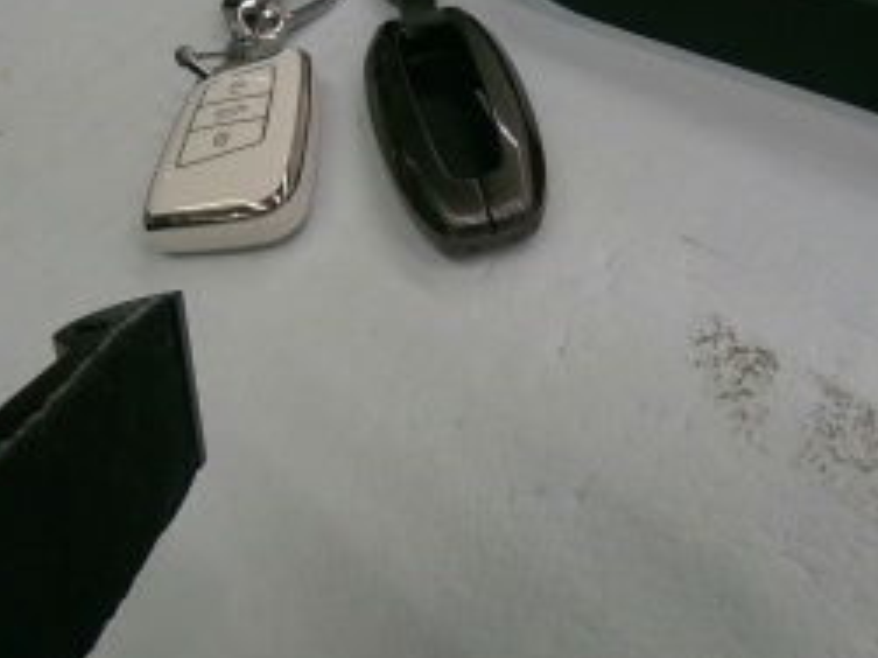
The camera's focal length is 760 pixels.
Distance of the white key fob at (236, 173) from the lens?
Measured from the camera, the white key fob at (236, 173) is 188 millimetres away.
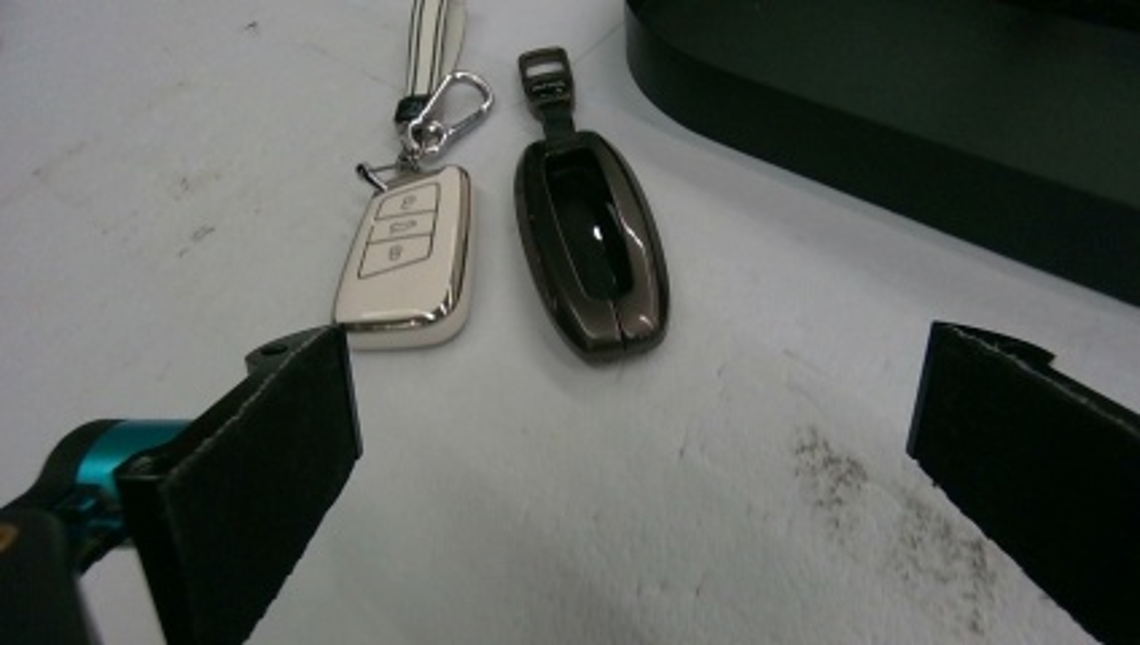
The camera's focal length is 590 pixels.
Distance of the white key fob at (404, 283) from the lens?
Measured from the camera, the white key fob at (404, 283) is 173 millimetres away.
